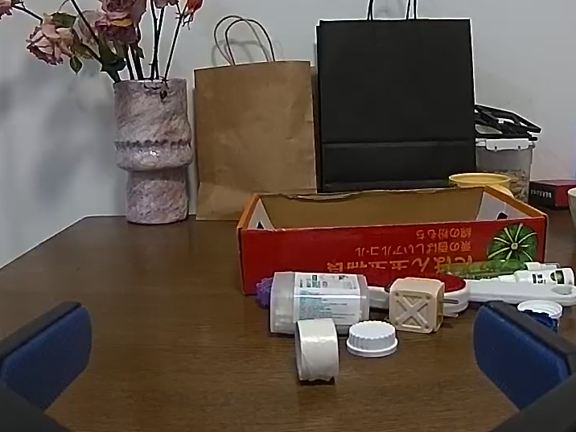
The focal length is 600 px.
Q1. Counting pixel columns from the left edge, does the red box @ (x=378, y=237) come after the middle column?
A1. yes

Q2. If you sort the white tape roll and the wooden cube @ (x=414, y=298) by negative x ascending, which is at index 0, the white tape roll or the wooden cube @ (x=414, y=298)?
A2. the wooden cube

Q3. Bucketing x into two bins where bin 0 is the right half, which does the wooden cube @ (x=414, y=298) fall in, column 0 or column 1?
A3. column 0

